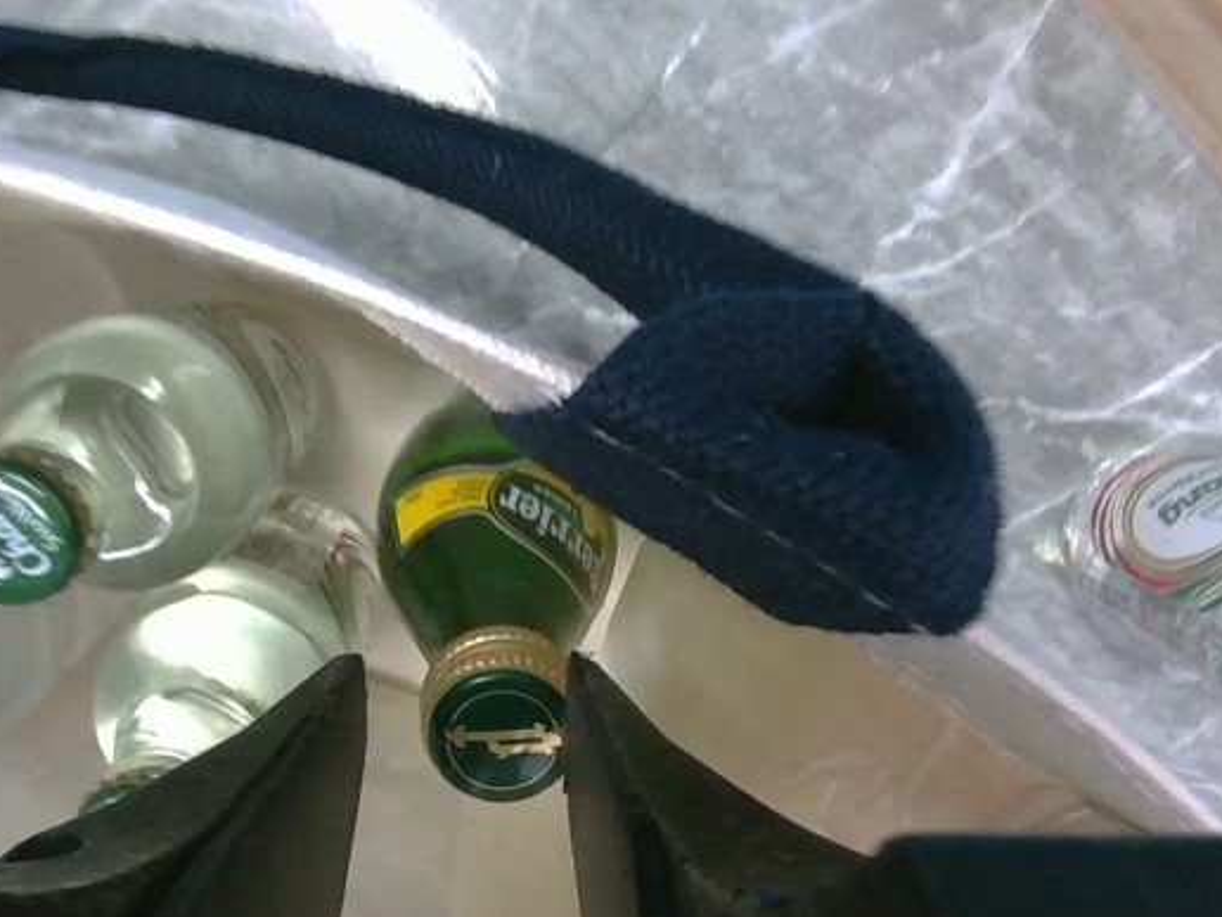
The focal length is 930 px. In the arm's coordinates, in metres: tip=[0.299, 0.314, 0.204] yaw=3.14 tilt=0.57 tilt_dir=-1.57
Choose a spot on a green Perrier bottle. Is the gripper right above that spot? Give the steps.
Green Perrier bottle: pixel (493, 553)
Spot straight below the gripper: (463, 655)
Error right in the image ≈ 0.005 m
Error up in the image ≈ 0.004 m
Image right, in the arm's axes = (cos(yaw), sin(yaw)) = (cos(3.14), sin(3.14)) = (-1.000, 0.002)
Image up, in the arm's axes = (-sin(yaw), cos(yaw)) = (-0.002, -1.000)
Move = error right * image right + error up * image up = 0.005 * (-1.000, 0.002) + 0.004 * (-0.002, -1.000) = (-0.005, -0.004) m
Target = tip + move = (0.299, 0.314) + (-0.005, -0.004) = (0.294, 0.310) m
Distance to move = sqrt((-0.005)^2 + (-0.004)^2) = 0.006 m
Lined up (within 0.02 m)? 0.006 < 0.02, so yes
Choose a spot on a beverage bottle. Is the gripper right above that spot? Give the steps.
Beverage bottle: pixel (148, 434)
Spot straight below the gripper: (463, 655)
Error right in the image ≈ -0.069 m
Error up in the image ≈ 0.029 m
Image right, in the arm's axes = (cos(yaw), sin(yaw)) = (cos(3.14), sin(3.14)) = (-1.000, 0.002)
Image up, in the arm's axes = (-sin(yaw), cos(yaw)) = (-0.002, -1.000)
Move = error right * image right + error up * image up = -0.069 * (-1.000, 0.002) + 0.029 * (-0.002, -1.000) = (0.069, -0.029) m
Target = tip + move = (0.299, 0.314) + (0.069, -0.029) = (0.368, 0.285) m
Distance to move = sqrt(0.069^2 + (-0.029)^2) = 0.075 m
Lined up (within 0.02 m)? 0.075 >= 0.02, so no
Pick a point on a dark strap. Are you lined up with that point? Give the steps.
Dark strap: pixel (777, 430)
Spot straight below the gripper: (463, 655)
Error right in the image ≈ 0.028 m
Error up in the image ≈ 0.051 m
Image right, in the arm's axes = (cos(yaw), sin(yaw)) = (cos(3.14), sin(3.14)) = (-1.000, 0.002)
Image up, in the arm's axes = (-sin(yaw), cos(yaw)) = (-0.002, -1.000)
Move = error right * image right + error up * image up = 0.028 * (-1.000, 0.002) + 0.051 * (-0.002, -1.000) = (-0.028, -0.051) m
Target = tip + move = (0.299, 0.314) + (-0.028, -0.051) = (0.271, 0.263) m
Distance to move = sqrt((-0.028)^2 + (-0.051)^2) = 0.058 m
Lined up (within 0.02 m)? 0.058 >= 0.02, so no
